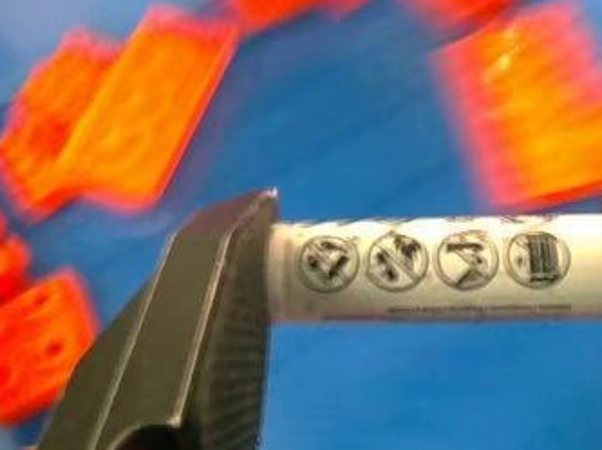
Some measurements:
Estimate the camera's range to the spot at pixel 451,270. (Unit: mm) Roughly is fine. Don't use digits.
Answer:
eighty-nine millimetres
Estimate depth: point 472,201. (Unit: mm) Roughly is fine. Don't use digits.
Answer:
one hundred eighty-nine millimetres
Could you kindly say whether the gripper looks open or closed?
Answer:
Unclear; only one finger is plainly visible.
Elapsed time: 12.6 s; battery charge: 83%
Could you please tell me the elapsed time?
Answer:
12.6 s
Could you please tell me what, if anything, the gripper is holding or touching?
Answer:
It appears to be touching or holding a pale, cylindrical object with a row of round symbols printed on it.
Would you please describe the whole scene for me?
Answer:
A dark gripper finger is in the foreground, next to a pale cylindrical object printed with round symbols. Behind them is a blue surface with several blurry, bright orange and red objects, some of them blocky in shape.
